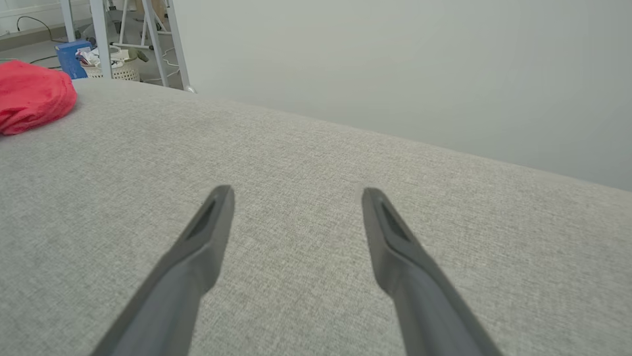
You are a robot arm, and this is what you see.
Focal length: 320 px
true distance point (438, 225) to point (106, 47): 125.2 centimetres
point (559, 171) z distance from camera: 45.5 centimetres
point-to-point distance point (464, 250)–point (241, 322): 12.6 centimetres
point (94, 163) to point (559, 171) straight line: 54.6 centimetres
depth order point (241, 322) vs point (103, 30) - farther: Point (103, 30)
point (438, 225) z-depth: 20.4 centimetres
